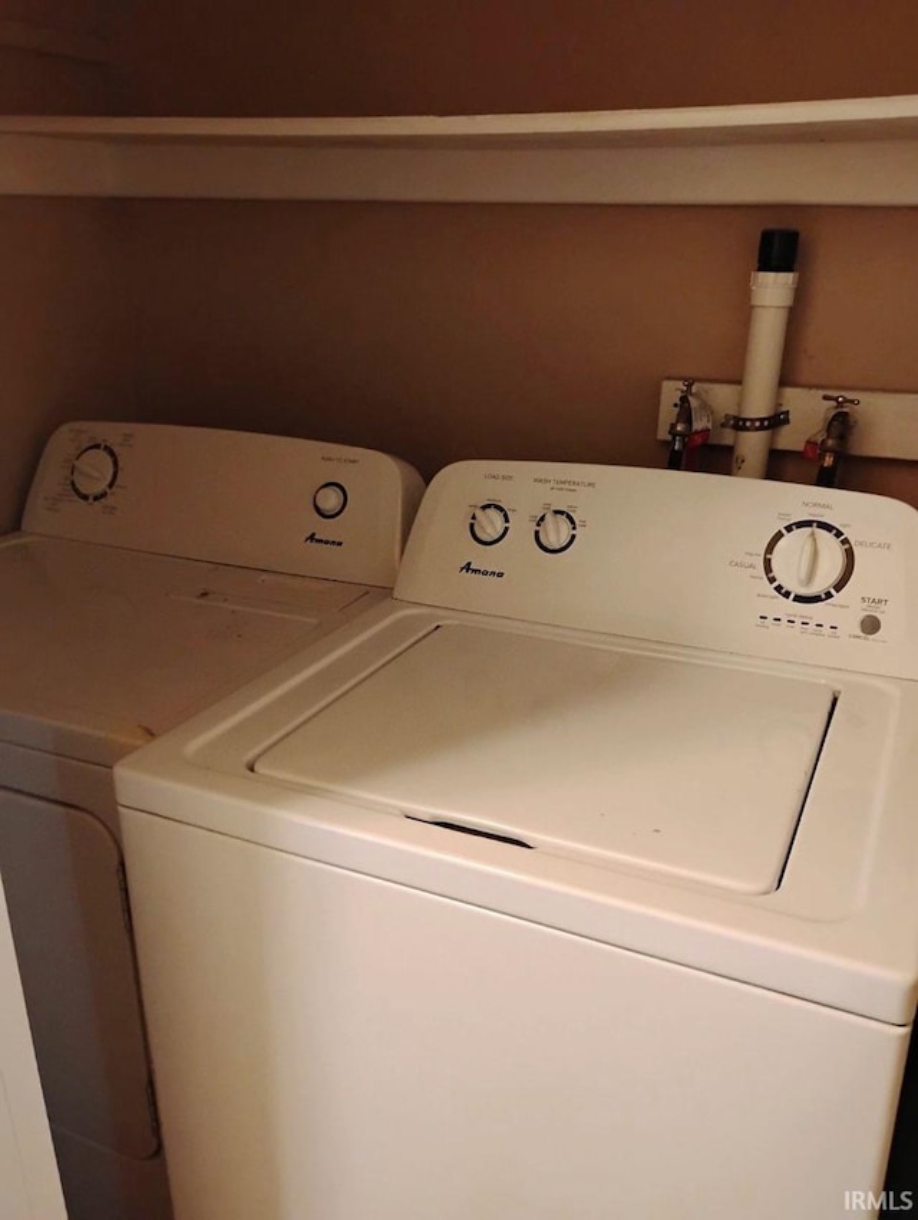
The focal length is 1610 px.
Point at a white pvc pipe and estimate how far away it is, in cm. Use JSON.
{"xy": [762, 366], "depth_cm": 206.3}
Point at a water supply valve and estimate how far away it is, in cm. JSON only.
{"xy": [831, 438], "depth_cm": 205.7}
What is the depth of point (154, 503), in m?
2.293
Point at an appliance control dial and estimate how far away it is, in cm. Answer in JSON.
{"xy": [809, 561], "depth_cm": 188.0}
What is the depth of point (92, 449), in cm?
234.7
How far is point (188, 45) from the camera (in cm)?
233.3
